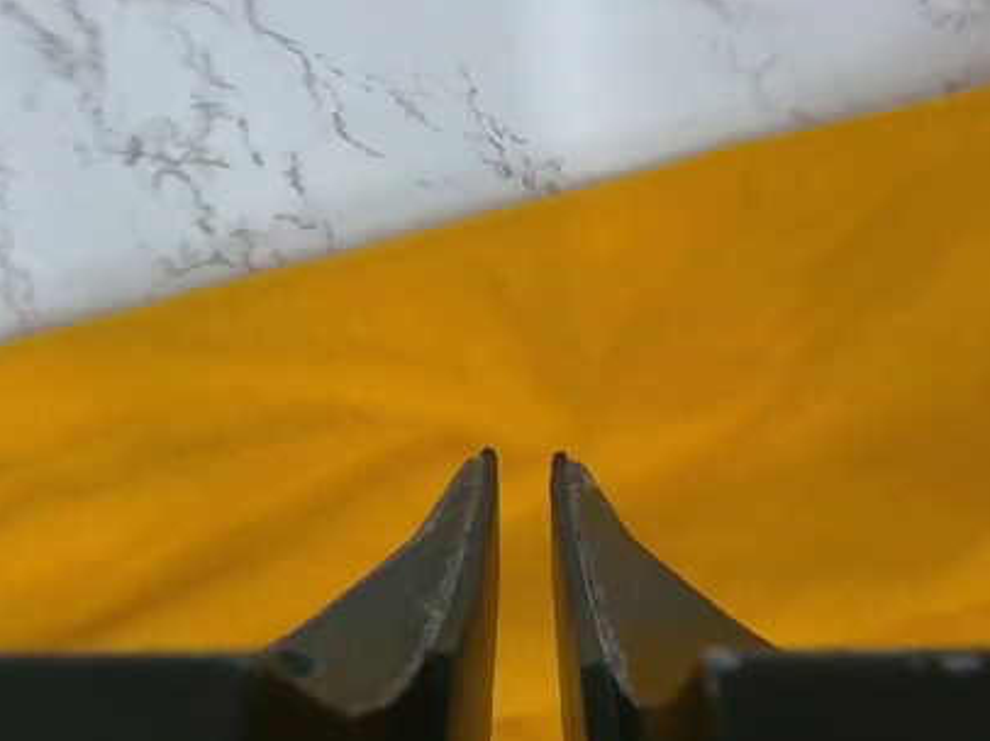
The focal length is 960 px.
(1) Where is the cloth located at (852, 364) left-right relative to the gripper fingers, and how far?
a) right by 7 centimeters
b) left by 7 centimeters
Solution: a
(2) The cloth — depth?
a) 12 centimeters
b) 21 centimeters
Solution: b
